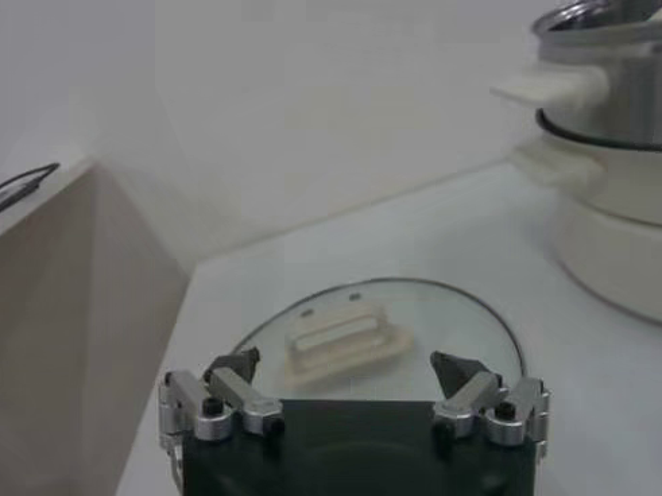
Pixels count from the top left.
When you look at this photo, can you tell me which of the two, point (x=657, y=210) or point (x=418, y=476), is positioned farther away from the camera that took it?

point (x=657, y=210)

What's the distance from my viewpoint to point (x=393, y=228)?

59.1 cm

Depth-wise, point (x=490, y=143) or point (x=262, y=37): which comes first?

point (x=262, y=37)

